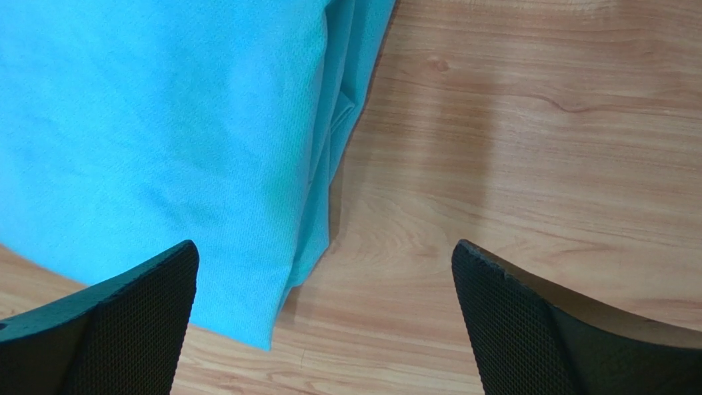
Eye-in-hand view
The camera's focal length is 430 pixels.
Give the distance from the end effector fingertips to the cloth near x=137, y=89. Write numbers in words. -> Eleven centimetres
